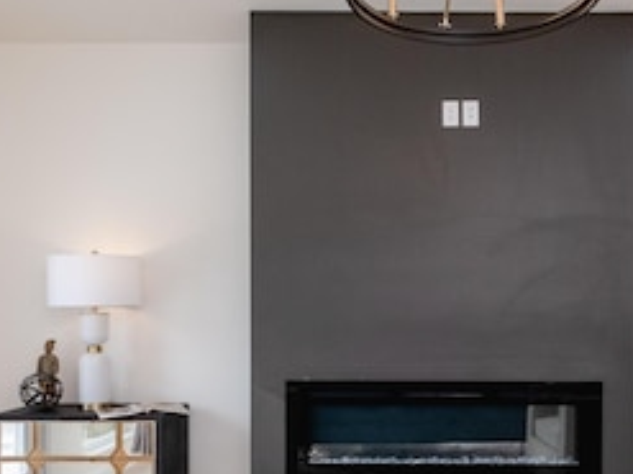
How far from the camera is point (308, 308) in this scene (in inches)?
147

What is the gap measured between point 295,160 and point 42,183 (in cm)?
146

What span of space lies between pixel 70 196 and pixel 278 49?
1396 mm

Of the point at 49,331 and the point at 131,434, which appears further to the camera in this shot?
the point at 49,331

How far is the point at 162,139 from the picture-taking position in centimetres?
430

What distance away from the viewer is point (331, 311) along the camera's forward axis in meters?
3.72

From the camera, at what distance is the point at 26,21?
412 centimetres

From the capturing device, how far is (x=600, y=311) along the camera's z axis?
3.54 meters

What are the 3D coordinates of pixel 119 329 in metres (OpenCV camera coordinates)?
(-1.02, 0.51, 4.20)

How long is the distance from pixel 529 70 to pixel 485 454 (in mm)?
1878

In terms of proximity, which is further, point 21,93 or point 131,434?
point 21,93

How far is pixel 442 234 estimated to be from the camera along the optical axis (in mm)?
3695

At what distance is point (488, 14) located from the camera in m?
3.79

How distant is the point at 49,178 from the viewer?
4354 millimetres

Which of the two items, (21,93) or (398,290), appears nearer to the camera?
(398,290)

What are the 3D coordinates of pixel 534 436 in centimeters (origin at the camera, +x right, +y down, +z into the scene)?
(107, 98, 357)

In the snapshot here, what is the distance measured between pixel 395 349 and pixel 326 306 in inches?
15.6

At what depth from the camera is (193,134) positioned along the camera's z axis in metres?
4.29

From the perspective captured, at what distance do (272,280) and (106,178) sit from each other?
1174mm

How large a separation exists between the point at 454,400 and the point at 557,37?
5.99 feet

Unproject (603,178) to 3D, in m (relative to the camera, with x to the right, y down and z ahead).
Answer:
(1.40, -0.28, 3.61)
